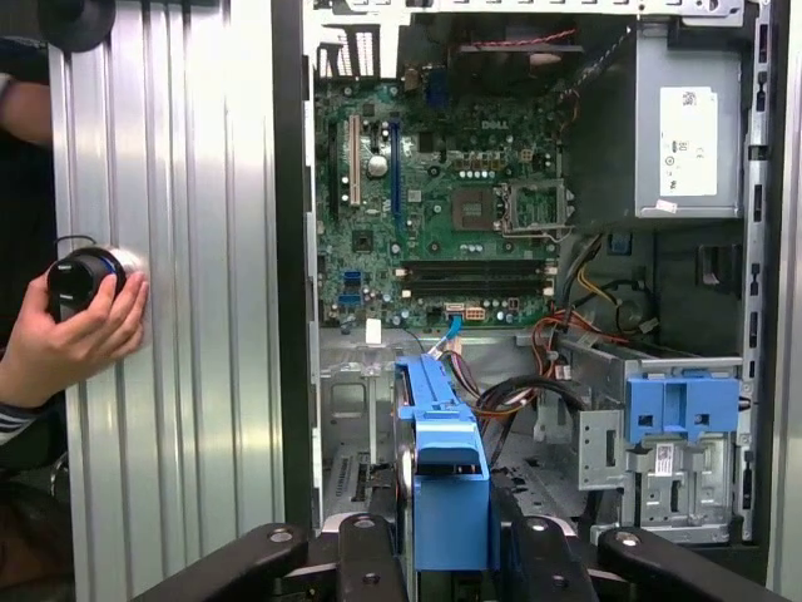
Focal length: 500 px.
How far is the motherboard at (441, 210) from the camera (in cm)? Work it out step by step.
Real span ≈ 23.3 cm
Opposite edges: (441, 84), (441, 325)
Apparent span = 325 − 84 = 241 px
Depth = focal length × real span / apparent span = 500 × 23.3 / 241 = 48.3 cm
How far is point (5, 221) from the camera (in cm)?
62.3
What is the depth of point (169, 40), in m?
0.491
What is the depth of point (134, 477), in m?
0.510
